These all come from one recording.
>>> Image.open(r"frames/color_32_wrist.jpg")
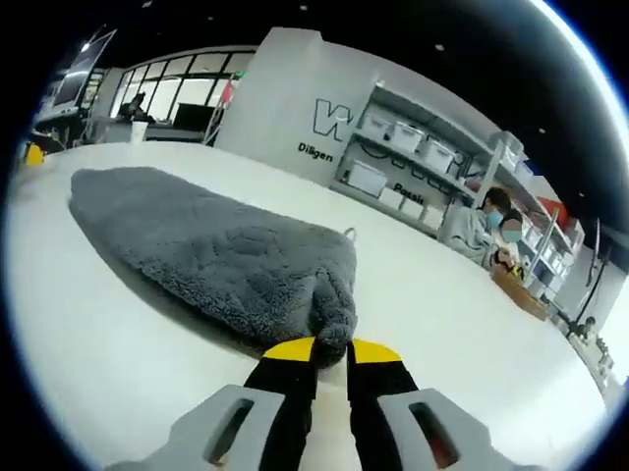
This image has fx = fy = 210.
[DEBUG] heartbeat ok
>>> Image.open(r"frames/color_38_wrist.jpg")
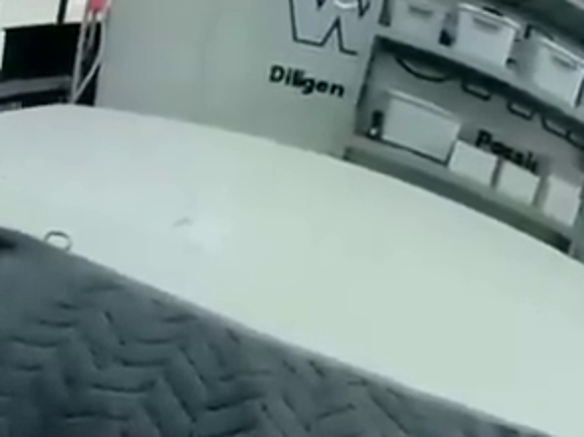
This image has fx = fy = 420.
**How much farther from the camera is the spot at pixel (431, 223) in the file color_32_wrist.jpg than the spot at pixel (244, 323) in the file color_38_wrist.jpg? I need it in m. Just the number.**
1.89

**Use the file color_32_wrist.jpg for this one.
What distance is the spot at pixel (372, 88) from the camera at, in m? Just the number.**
1.51

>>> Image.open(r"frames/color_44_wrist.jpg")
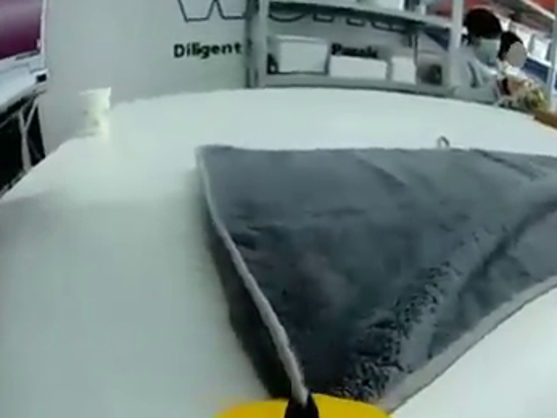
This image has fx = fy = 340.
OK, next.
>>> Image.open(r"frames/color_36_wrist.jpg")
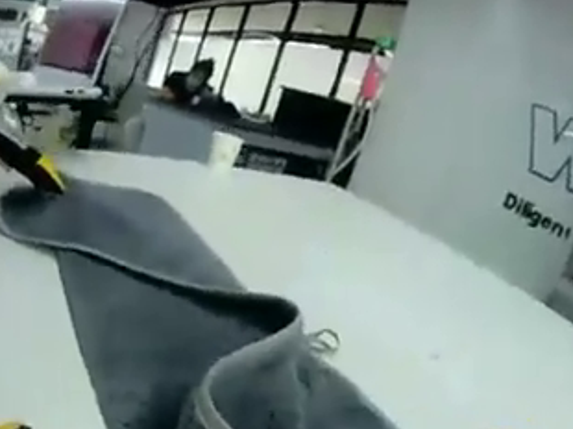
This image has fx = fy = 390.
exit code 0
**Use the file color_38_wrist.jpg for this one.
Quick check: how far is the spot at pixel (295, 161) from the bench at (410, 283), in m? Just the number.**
0.46

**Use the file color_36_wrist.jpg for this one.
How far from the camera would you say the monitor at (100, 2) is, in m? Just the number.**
0.61

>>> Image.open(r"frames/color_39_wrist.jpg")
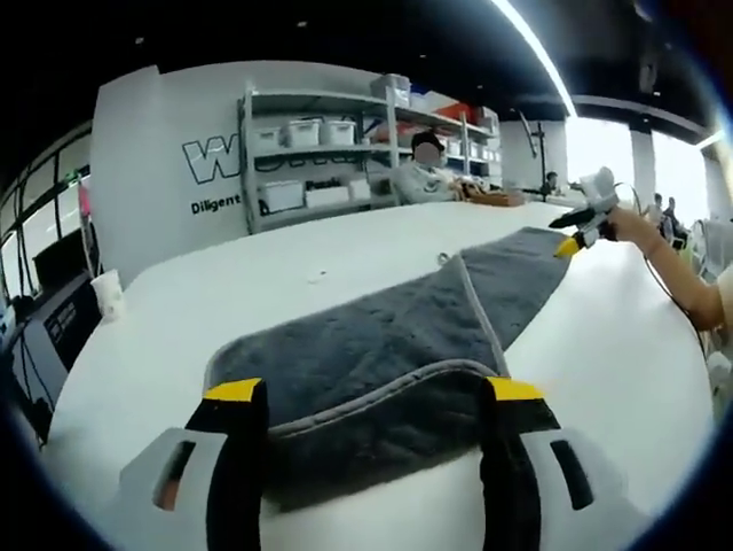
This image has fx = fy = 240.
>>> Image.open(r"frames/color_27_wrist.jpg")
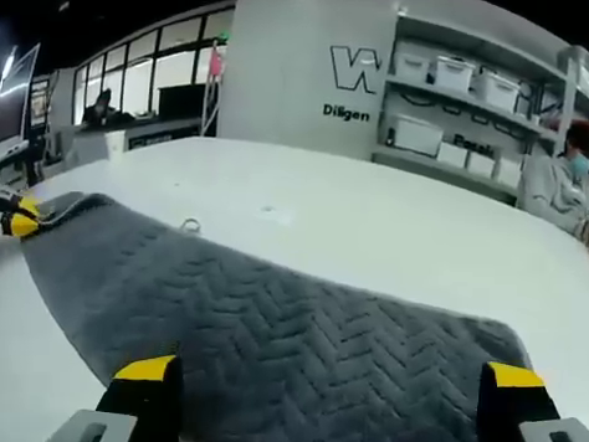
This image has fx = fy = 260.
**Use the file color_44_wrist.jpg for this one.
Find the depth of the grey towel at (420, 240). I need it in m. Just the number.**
0.22

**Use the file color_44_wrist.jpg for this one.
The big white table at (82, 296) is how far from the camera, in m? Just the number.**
0.18

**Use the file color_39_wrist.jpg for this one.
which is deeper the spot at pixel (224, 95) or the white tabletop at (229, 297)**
spot at pixel (224, 95)

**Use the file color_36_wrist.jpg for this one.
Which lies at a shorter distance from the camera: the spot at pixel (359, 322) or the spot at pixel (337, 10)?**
spot at pixel (359, 322)

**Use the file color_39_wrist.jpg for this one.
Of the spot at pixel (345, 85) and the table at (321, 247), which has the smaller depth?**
table at (321, 247)

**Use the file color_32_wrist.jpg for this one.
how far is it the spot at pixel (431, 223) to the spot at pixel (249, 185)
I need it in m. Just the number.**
2.19

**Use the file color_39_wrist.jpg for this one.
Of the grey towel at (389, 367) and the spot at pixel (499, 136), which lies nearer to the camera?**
grey towel at (389, 367)

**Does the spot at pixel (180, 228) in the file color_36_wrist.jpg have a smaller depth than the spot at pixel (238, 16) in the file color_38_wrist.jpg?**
Yep.

